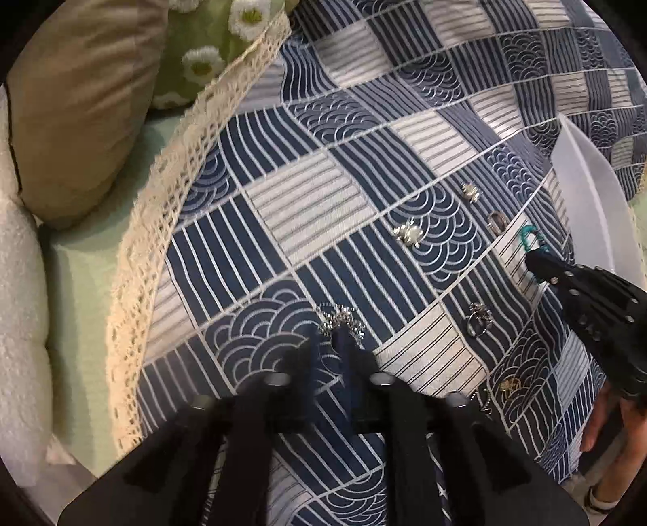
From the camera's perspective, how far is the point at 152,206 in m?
0.144

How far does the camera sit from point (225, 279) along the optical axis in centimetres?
15.7

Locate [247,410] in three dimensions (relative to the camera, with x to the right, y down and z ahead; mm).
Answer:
(-23, 43, 65)

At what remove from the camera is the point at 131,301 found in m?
0.139

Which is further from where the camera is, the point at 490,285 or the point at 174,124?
the point at 174,124

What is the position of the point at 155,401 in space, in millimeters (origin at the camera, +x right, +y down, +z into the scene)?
(-118, 93, 128)

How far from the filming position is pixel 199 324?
0.148 m

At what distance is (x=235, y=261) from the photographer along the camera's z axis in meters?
0.160

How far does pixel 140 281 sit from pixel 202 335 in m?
0.062

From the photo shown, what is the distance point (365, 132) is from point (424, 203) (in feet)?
0.281

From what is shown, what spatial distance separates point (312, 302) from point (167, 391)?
121 millimetres

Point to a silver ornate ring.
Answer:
[340, 320]

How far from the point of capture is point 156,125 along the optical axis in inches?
7.68

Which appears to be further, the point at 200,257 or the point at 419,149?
the point at 419,149

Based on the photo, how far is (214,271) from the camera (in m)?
0.158

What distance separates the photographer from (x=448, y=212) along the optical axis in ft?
0.600

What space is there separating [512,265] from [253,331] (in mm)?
217
